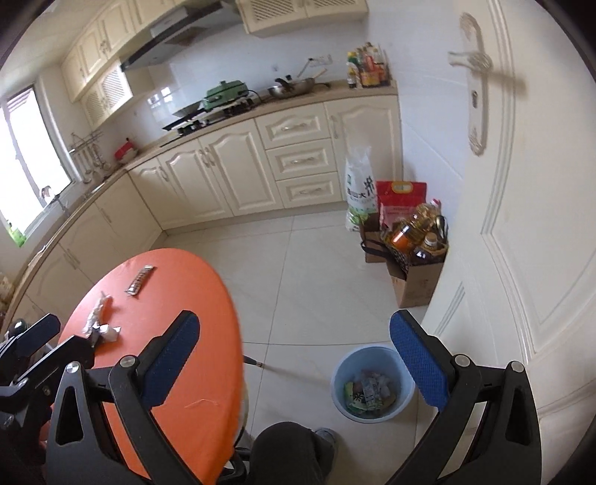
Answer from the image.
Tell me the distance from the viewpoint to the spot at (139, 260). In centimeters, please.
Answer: 48.4 centimeters
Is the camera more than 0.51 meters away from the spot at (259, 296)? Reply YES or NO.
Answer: YES
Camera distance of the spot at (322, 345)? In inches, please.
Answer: 38.0 inches
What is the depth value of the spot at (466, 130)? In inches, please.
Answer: 17.8 inches
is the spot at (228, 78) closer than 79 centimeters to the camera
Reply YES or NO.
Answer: NO
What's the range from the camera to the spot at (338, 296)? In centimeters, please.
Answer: 113.6 centimeters
